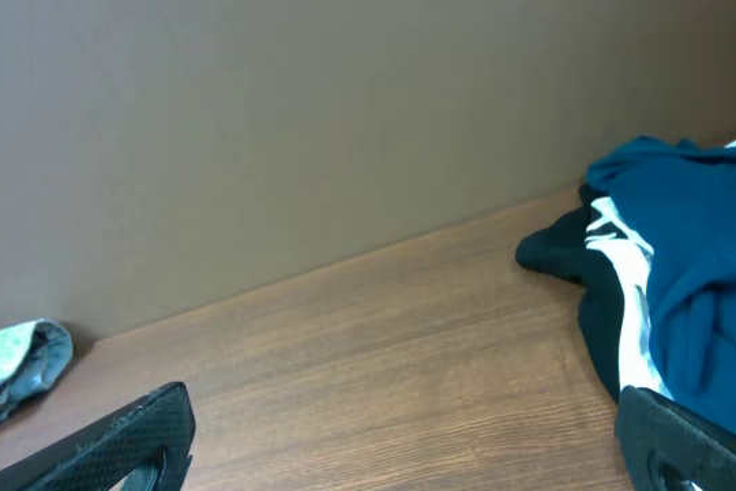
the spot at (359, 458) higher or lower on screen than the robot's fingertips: lower
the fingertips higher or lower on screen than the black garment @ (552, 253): lower
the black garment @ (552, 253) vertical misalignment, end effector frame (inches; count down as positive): 4.7
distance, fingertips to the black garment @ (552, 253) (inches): 14.7
